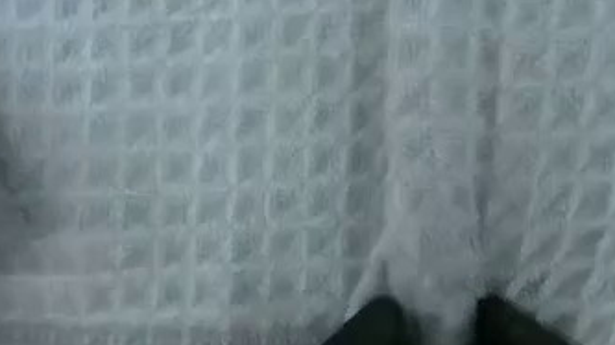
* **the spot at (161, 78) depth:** 4.5 in
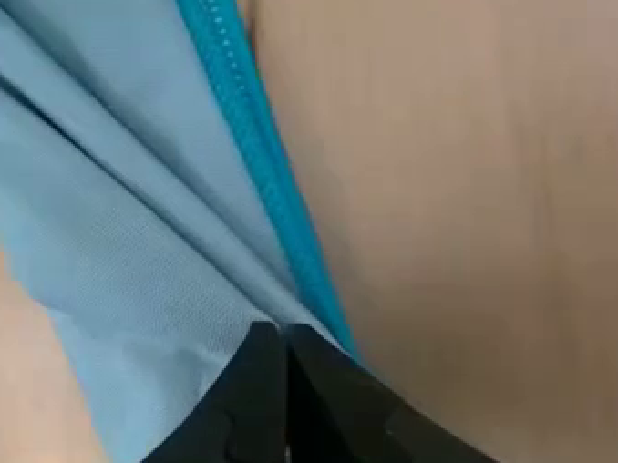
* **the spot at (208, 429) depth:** 2.5 in
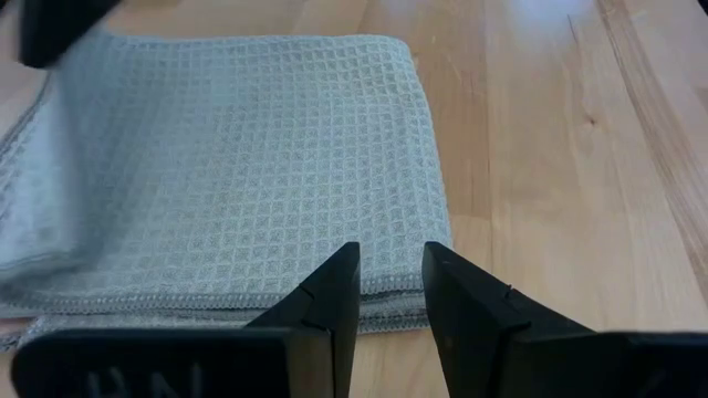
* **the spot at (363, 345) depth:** 5.7 in
